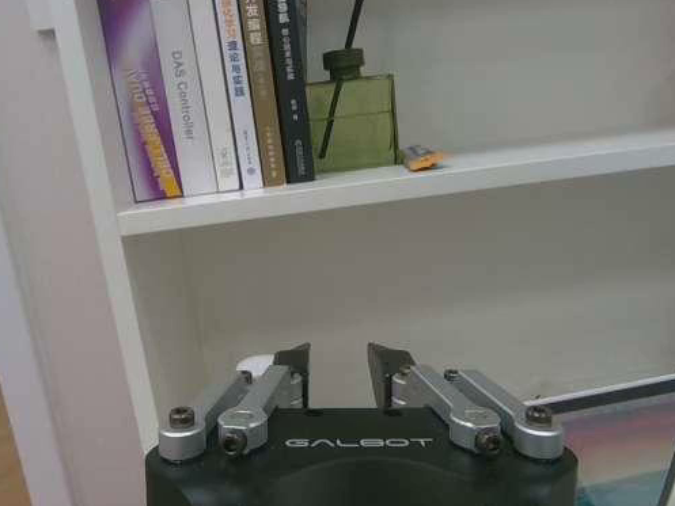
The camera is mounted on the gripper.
**Where along the depth axis is the spot at column 378, row 96, counting from the camera in cm? Tell me briefly.**
Somewhere near 51.8 cm.

**Looking at this photo, what's the depth of the spot at column 490, row 136 in cm? Tell me briefly.**
66.8 cm from the camera.

**which is nearer, the spot at column 308, row 217 or the spot at column 653, row 489
Answer in a sentence.**
The spot at column 653, row 489 is nearer the lens.

**i need the depth for the spot at column 146, row 364
In cm, please. Answer in a sentence.**
The depth is 43.4 cm.

**Camera distance of the spot at column 84, row 265 in cm? Tell me briefly.**
65.2 cm from the camera.

**distance the spot at column 326, row 60 and the spot at column 308, row 217
In cm, please. Answer in a sentence.**
I'd say 20.8 cm.

